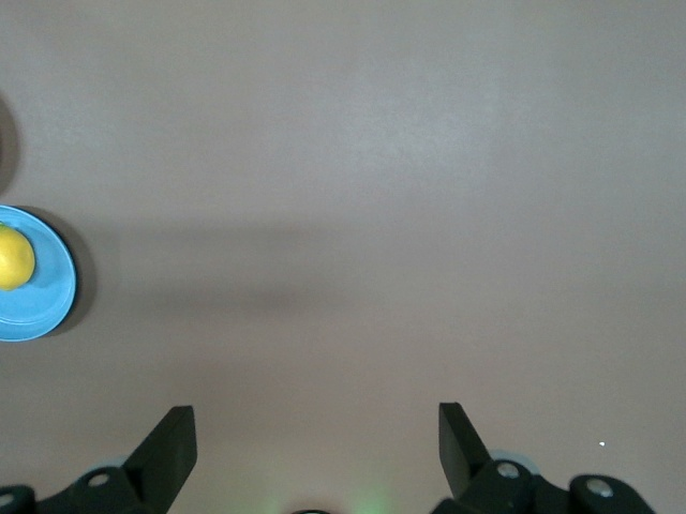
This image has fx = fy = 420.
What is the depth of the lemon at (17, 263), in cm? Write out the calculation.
Actual size ≈ 7.6 cm
Edges: (17, 231), (17, 287)
Size in the image = 287 − 231 = 56 px
Distance = focal length × actual size ÷ size in the image = 420 × 7.6 ÷ 56 = 57.0 cm
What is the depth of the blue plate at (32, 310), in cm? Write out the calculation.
Actual size ≈ 16.9 cm
Edges: (38, 218), (38, 336)
Size in the image = 336 − 218 = 118 px
Distance = focal length × actual size ÷ size in the image = 420 × 16.9 ÷ 118 = 60.2 cm
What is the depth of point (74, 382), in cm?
63.3
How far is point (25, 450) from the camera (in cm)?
65.4
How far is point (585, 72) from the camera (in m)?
0.550
